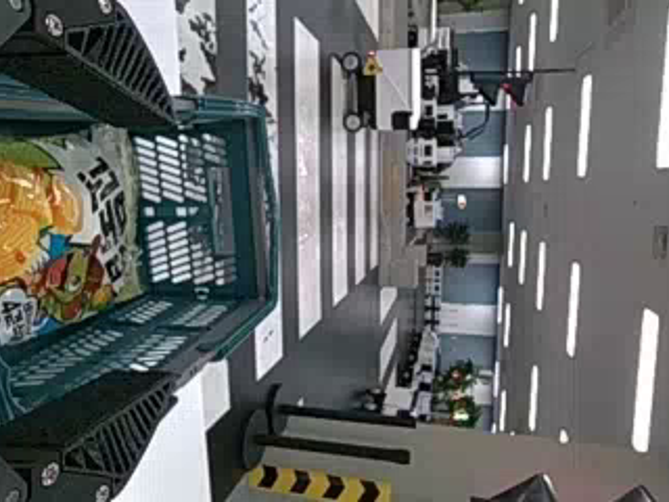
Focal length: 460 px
- Tell me the distance between the spot at (28, 279) and the spot at (226, 469). (in centimeters) Number only.
= 229
- Estimate the camera's range to the spot at (567, 314). (in centimeters) Number only.
= 629
- The spot at (605, 109) is how far from the spot at (586, 373) (centimeters)? Number only.
= 303
